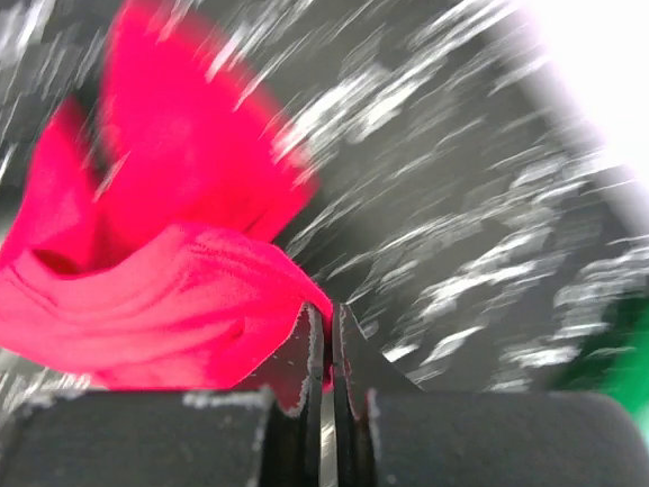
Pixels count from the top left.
In this image, which is closer: the spot at (445,99) or the spot at (234,194)?
The spot at (234,194).
Could you check which is nearer to the camera, the spot at (163,160) or the spot at (413,232)?
The spot at (163,160).
What's the depth to the spot at (459,244)? Roughly is fine.
About 453 millimetres.
If you stretched a string from the spot at (393,206) straight to the spot at (163,160), how long would it be? Roughly is fine.
About 216 millimetres.
Give the depth of the spot at (400,181) relative to the camera. Roughly is fine.
About 441 millimetres.
the camera and the spot at (393,206) less than 240 millimetres apart? Reply YES or NO.
NO.
Length of the straight line joining the spot at (413,232) and the spot at (459,244)? Roughly is fine.
About 54 millimetres.
